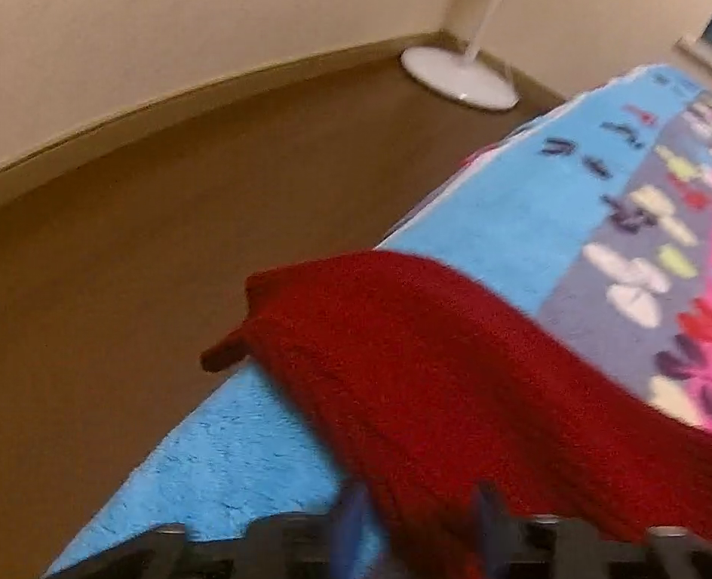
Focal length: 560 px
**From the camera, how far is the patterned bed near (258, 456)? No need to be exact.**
Approximately 7 inches

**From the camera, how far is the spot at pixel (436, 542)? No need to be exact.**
Approximately 6 inches

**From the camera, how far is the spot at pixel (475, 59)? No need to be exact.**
Approximately 73 inches

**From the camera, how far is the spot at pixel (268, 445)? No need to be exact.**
Approximately 7 inches

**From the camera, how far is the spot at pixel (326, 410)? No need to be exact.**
Approximately 7 inches

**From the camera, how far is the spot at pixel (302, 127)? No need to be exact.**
Approximately 51 inches

